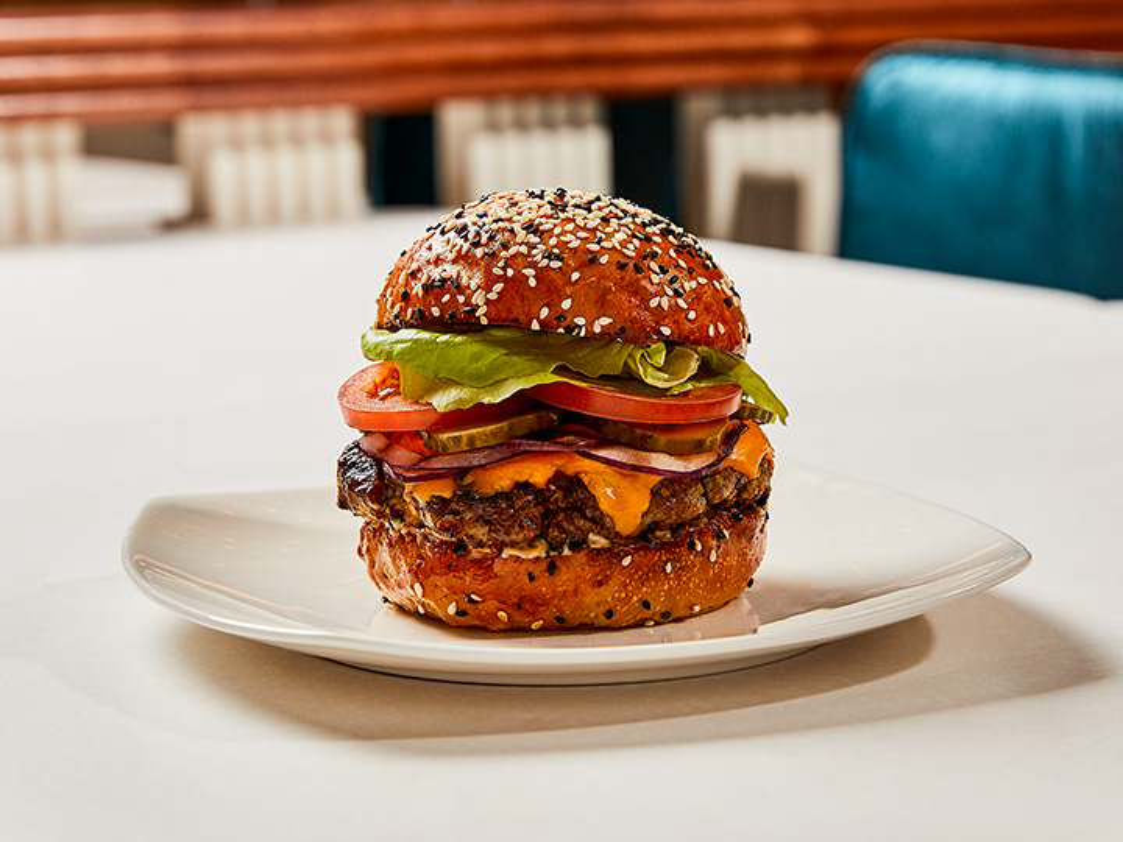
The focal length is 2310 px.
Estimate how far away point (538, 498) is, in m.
0.619
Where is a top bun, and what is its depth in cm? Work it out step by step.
Location: (566, 272)
Opposite edges: (398, 259), (735, 290)
Apparent size = sqrt((735 - 398)^2 + (290 - 259)^2) = 338 px
Real size ≈ 9.3 cm
Distance = focal length * real size / apparent size = 2310 * 9.3 / 338 = 63.6 cm
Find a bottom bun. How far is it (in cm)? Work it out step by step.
Location: (568, 579)
Opposite edges: (375, 582), (758, 566)
Apparent size = sqrt((758 - 375)^2 + (582 - 566)^2) = 383 px
Real size ≈ 10.3 cm
Distance = focal length * real size / apparent size = 2310 * 10.3 / 383 = 62.1 cm
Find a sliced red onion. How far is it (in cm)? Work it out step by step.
Location: (560, 446)
Opposite edges: (386, 462), (732, 449)
Apparent size = sqrt((732 - 386)^2 + (462 - 449)^2) = 346 px
Real size ≈ 9.3 cm
Distance = focal length * real size / apparent size = 2310 * 9.3 / 346 = 62.1 cm
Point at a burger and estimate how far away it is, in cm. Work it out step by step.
Location: (559, 423)
Opposite edges: (524, 192), (587, 626)
Apparent size = sqrt((587 - 524)^2 + (626 - 192)^2) = 439 px
Real size ≈ 11.9 cm
Distance = focal length * real size / apparent size = 2310 * 11.9 / 439 = 62.6 cm
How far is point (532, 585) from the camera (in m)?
0.616
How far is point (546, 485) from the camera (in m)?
0.618
